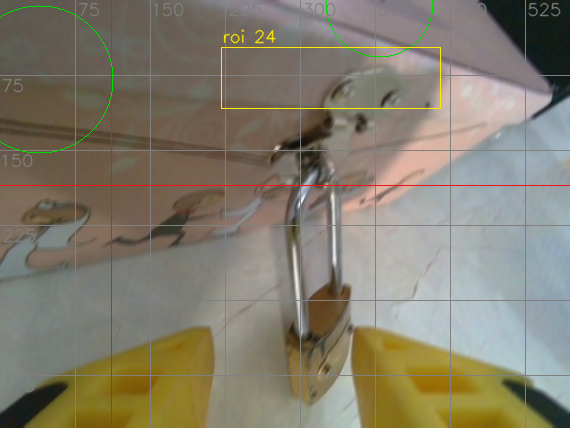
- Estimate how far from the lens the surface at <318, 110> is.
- About 6.7 cm.
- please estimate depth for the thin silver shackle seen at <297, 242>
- Estimated at 8.8 cm.
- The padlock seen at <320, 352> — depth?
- 9.7 cm or so.
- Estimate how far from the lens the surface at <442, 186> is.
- Maybe 24.4 cm.
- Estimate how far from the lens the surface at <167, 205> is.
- Maybe 8.4 cm.
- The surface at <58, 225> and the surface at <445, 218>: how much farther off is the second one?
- Roughly 15.2 cm.
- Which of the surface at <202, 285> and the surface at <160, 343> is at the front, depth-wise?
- That's the surface at <160, 343>.
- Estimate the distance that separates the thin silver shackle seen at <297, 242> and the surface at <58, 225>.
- I get 5.3 cm.
